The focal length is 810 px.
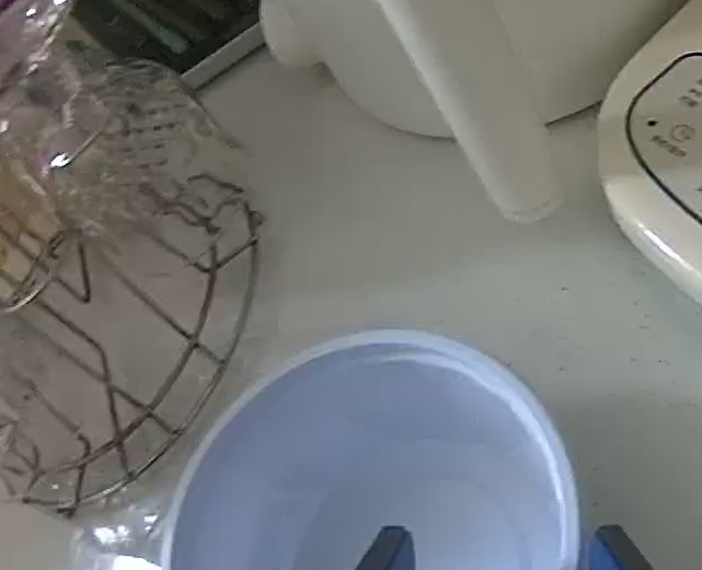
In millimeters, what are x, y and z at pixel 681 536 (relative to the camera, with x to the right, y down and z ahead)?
(88, 68, 199)

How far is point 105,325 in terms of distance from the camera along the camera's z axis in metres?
0.330

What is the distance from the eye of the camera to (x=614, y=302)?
0.247 metres

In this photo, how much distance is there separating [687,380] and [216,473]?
0.463 ft

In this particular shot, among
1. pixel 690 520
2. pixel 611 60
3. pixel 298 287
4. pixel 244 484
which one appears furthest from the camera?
pixel 298 287

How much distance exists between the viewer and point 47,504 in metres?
0.319

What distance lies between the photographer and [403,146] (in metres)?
0.330

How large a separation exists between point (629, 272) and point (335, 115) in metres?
0.164

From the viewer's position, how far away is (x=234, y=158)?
37.5 cm

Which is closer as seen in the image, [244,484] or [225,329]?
[244,484]

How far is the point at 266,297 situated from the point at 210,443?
98 millimetres

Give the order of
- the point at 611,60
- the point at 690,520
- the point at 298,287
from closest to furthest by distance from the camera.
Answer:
the point at 690,520 → the point at 611,60 → the point at 298,287

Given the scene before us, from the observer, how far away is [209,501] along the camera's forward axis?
0.228m

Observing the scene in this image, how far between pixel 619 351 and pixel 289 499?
11.0cm

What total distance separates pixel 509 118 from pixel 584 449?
99mm

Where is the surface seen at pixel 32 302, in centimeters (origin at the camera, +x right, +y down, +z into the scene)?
(-11.2, 0.4, 26.9)

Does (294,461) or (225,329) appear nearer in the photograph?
(294,461)

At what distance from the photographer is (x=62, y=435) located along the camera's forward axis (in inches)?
12.62

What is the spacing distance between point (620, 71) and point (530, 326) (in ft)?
0.330

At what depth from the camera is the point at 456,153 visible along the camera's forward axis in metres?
0.314

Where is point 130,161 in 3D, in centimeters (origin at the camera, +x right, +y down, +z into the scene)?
(-8.0, -4.4, 28.1)

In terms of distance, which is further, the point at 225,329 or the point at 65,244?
the point at 225,329

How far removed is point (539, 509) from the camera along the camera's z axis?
21.9 centimetres
